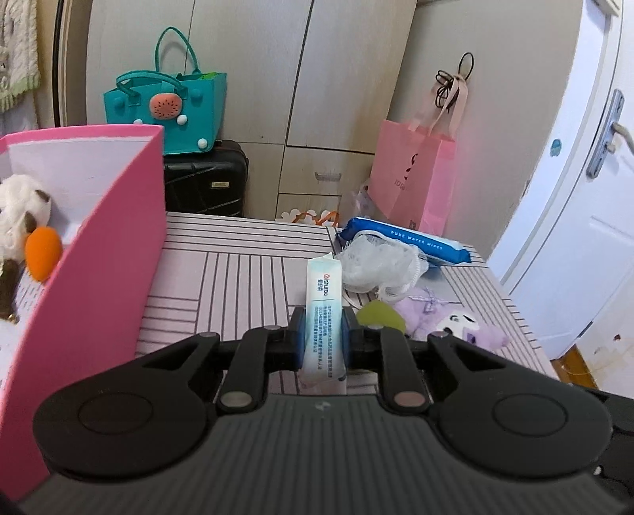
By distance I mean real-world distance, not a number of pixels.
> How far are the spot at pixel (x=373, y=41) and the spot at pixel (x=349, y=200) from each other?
Taking depth into account, the spot at pixel (x=373, y=41) and the spot at pixel (x=349, y=200) are 590 mm apart.
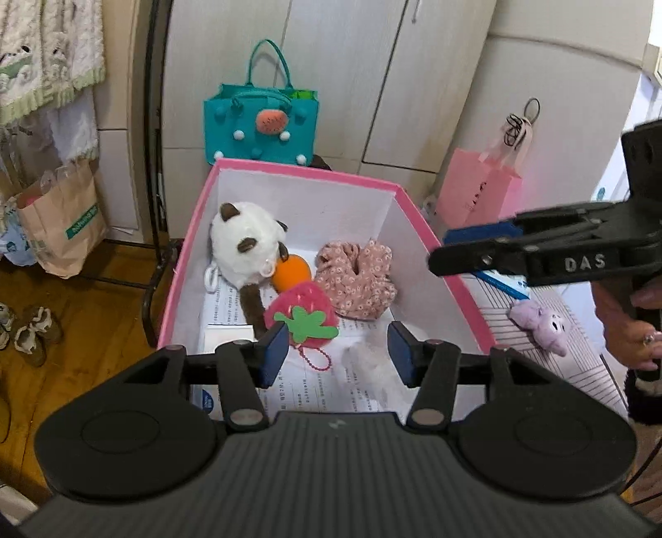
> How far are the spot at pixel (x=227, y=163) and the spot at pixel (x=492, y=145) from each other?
Taking depth into account, the spot at pixel (x=227, y=163) and the spot at pixel (x=492, y=145) are 872 mm apart.
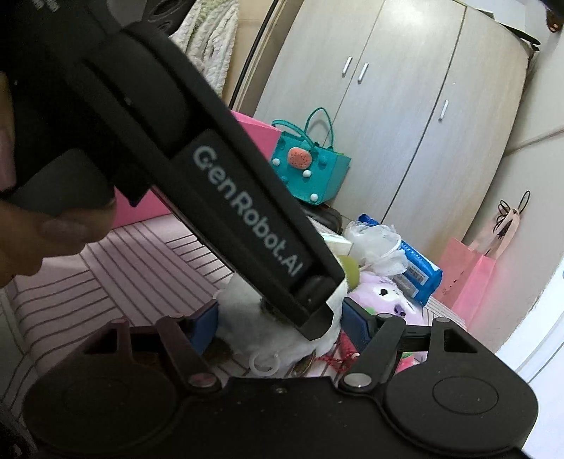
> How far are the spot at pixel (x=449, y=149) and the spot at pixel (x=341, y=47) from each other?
Taking depth into account, the spot at pixel (x=449, y=149) and the spot at pixel (x=341, y=47) are 615 mm apart.
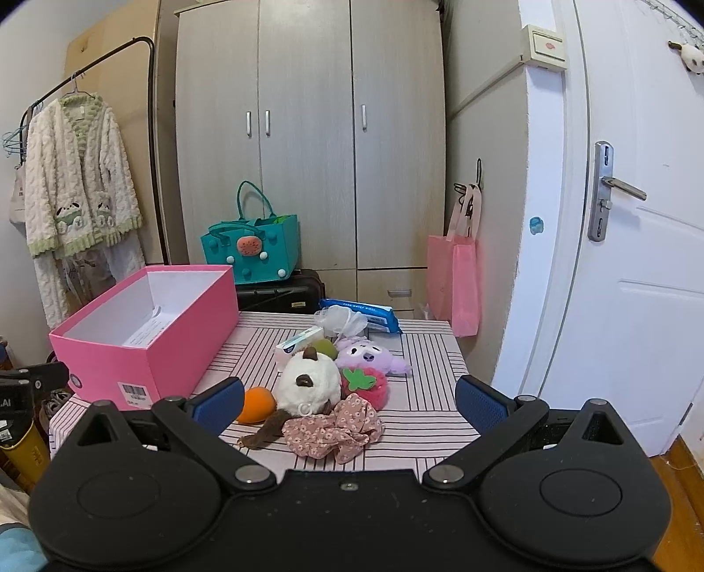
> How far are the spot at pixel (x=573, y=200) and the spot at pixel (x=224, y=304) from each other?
Taking depth into account, the spot at pixel (x=573, y=200) and the spot at pixel (x=224, y=304) are 723 mm apart.
